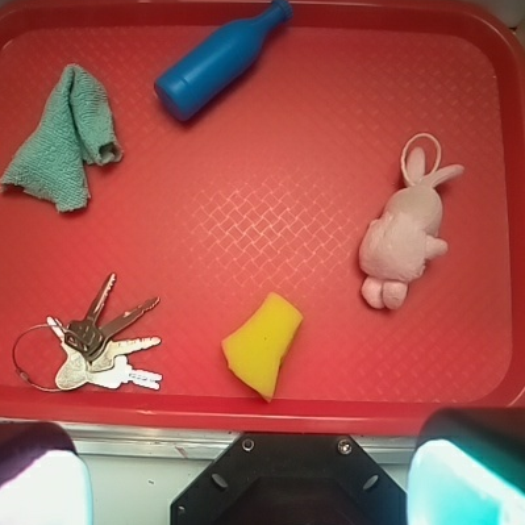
Input: Quick one: depth of the blue cloth? Use mm. A rough figure will do. Format: JSON
Output: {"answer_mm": 304}
Input: Find the depth of the blue bottle. Use mm. A rough figure will do. Format: JSON
Output: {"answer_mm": 296}
Input: What would you say the width of the blue bottle is? Use mm. A rough figure will do. Format: JSON
Output: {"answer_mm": 34}
Input: Give the depth of the red tray relative to the camera. Use mm. A rough figure will do. Format: JSON
Output: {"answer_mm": 303}
